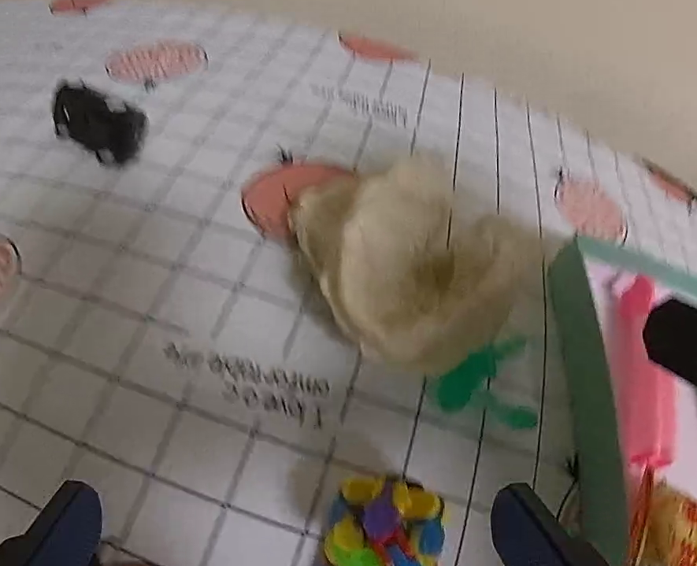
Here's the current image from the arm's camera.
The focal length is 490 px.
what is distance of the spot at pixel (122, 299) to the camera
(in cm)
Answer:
roughly 17.9 cm
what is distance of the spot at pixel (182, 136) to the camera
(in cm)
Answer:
roughly 24.5 cm
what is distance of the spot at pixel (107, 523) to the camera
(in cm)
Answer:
roughly 12.8 cm
